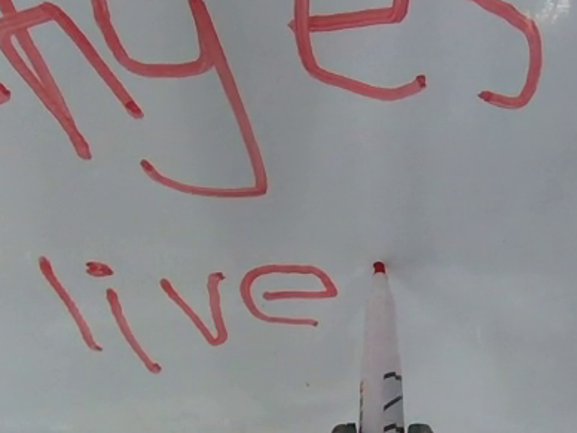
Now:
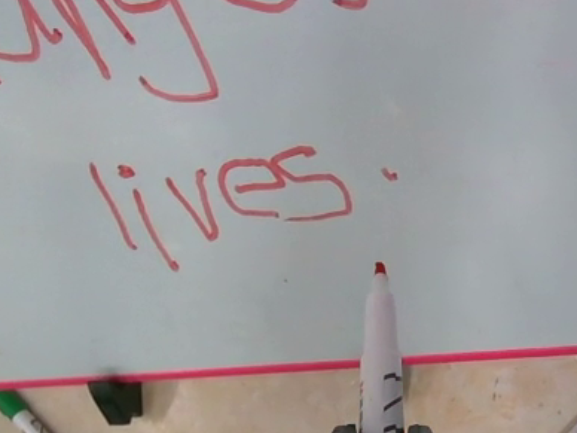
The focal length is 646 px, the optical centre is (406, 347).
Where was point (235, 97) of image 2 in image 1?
[294, 196]
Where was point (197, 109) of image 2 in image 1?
[229, 206]
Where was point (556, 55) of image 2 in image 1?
out of view
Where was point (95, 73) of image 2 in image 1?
[66, 149]
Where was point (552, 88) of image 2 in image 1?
out of view
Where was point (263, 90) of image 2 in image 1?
[335, 196]
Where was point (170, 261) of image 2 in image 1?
[149, 363]
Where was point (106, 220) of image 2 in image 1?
[54, 319]
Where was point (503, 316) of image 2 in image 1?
[550, 430]
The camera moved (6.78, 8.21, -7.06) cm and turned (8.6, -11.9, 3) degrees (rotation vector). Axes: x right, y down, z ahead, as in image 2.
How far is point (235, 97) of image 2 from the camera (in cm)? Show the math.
Match in image 1: (294, 196)
Lens distortion: small
With the camera's turn undone = (294, 196) rotated by (-8.6, 11.9, -3) degrees = (426, 300)
Parallax in y = 300 − 97 = 203 px
Pixels from centre = 300 − 347 = -47 px
Depth = (focal length × move down − pixels from centre × move ahead) ÷ parallax = (646 × 8.21 − (-47) × (-7.06)) ÷ 203 = (5303.66 − 331.82) ÷ 203 = 4971.84 ÷ 203 = 24.5 cm
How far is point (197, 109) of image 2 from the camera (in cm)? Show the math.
Match in image 1: (229, 206)
Lens distortion: small
With the camera's turn undone = (229, 206) rotated by (-8.6, 11.9, -3) degrees = (365, 314)
Parallax in y = 314 − 109 = 205 px
Pixels from centre = 314 − 347 = -33 px
Depth = (focal length × move down − pixels from centre × move ahead) ÷ parallax = (646 × 8.21 − (-33) × (-7.06)) ÷ 205 = (5303.66 − 232.98) ÷ 205 = 5070.68 ÷ 205 = 24.7 cm
